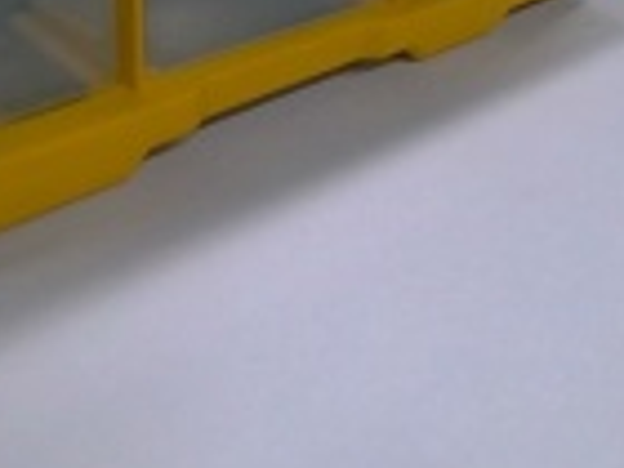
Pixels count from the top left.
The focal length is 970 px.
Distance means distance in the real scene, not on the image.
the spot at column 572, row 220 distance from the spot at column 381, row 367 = 9.9 cm
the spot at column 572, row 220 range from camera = 31.4 cm
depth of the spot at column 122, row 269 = 27.2 cm
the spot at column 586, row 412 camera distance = 24.8 cm
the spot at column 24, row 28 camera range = 26.8 cm
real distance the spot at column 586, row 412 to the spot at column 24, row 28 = 18.2 cm
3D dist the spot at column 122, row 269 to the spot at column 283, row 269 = 4.5 cm
